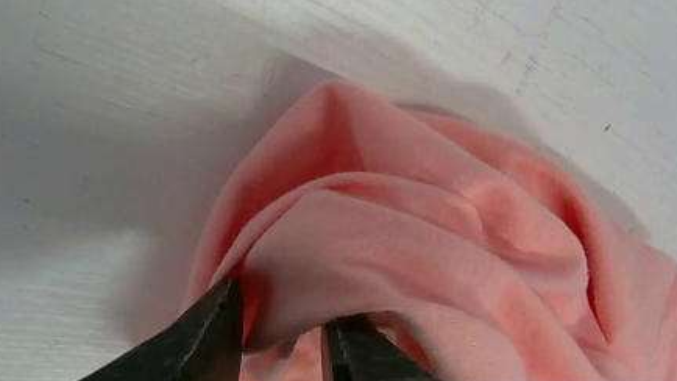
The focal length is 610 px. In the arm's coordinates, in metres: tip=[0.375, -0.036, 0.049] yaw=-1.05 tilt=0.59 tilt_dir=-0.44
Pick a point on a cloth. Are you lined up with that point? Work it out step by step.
Cloth: at (418, 220)
Where the gripper would land: (279, 296)
Gap right in the image ≈ 0.029 m
Gap up in the image ≈ 0.020 m
Image right, in the arm's axes = (cos(yaw), sin(yaw)) = (cos(-1.05), sin(-1.05)) = (0.498, -0.867)
Image up, in the arm's axes = (-sin(yaw), cos(yaw)) = (0.867, 0.498)
Move = gap right * image right + gap up * image up = 0.029 * (0.498, -0.867) + 0.020 * (0.867, 0.498) = (0.032, -0.015) m
New position = tip + move = (0.375, -0.036) + (0.032, -0.015) = (0.407, -0.051) m
Distance to move = sqrt(0.032^2 + (-0.015)^2) = 0.035 m
Lined up (within 0.02 m)? 0.035 >= 0.02, so no
